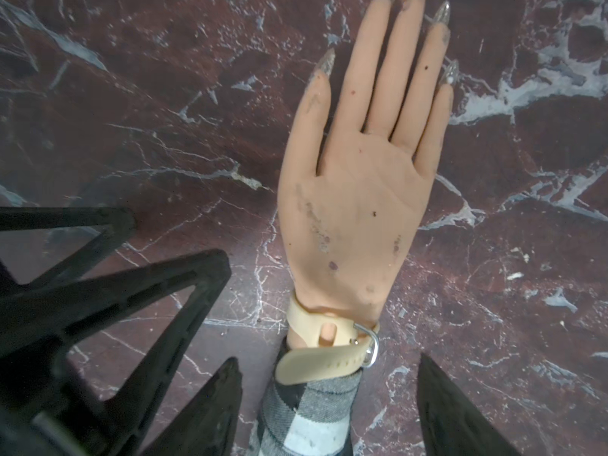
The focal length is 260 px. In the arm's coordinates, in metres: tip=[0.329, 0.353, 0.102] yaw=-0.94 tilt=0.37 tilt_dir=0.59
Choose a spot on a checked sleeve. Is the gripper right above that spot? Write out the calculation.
Checked sleeve: pixel (308, 418)
Going straight down, the gripper lands at: (328, 320)
Error right in the image ~ -0.010 m
Error up in the image ~ -0.053 m
Image right, in the arm's axes = (cos(yaw), sin(yaw)) = (cos(-0.94), sin(-0.94)) = (0.590, -0.808)
Image up, in the arm's axes = (-sin(yaw), cos(yaw)) = (0.808, 0.590)
Move = error right * image right + error up * image up = -0.010 * (0.590, -0.808) + (-0.053) * (0.808, 0.590) = (-0.049, -0.023) m
New position = tip + move = (0.329, 0.353) + (-0.049, -0.023) = (0.280, 0.330) m
Distance to move = sqrt((-0.049)**2 + (-0.023)**2) = 0.054 m
Lined up (within 0.02 m)? 0.054 >= 0.02, so no
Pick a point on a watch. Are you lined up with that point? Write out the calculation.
Watch: pixel (324, 365)
Going straight down, the gripper lands at: (328, 320)
Error right in the image ~ -0.002 m
Error up in the image ~ -0.018 m
Image right, in the arm's axes = (cos(yaw), sin(yaw)) = (cos(-0.94), sin(-0.94)) = (0.590, -0.808)
Image up, in the arm's axes = (-sin(yaw), cos(yaw)) = (0.808, 0.590)
Move = error right * image right + error up * image up = -0.002 * (0.590, -0.808) + (-0.018) * (0.808, 0.590) = (-0.016, -0.009) m
New position = tip + move = (0.329, 0.353) + (-0.016, -0.009) = (0.313, 0.344) m
Distance to move = sqrt((-0.016)**2 + (-0.009)**2) = 0.018 m
Lined up (within 0.02 m)? 0.018 < 0.02, so yes
